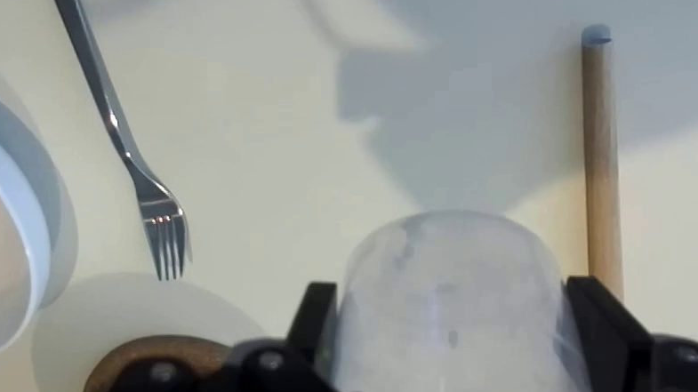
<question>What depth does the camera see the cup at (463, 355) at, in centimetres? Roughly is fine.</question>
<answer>14 centimetres.</answer>
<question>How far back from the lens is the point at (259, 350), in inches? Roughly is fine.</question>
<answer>5 inches.</answer>
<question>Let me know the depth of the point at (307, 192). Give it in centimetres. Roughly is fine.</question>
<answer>37 centimetres.</answer>
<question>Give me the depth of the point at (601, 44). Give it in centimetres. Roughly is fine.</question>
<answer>32 centimetres.</answer>
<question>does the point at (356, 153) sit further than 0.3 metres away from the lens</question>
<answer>Yes.</answer>
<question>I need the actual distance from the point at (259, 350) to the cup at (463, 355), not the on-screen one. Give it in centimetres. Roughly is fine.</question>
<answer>5 centimetres.</answer>
